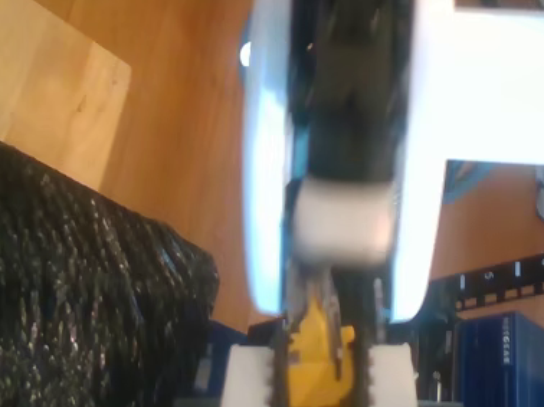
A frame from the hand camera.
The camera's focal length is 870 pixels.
the spot at (465, 242) depth estimate (feet) = 9
farther object (the spot at (104, 17) | the spot at (187, 253)) = spot at (104, 17)
estimated depth of the spot at (144, 114) (feet) = 6
estimated depth of the spot at (143, 222) (feet) = 2
the spot at (189, 28) vs the spot at (65, 197) closest = spot at (65, 197)
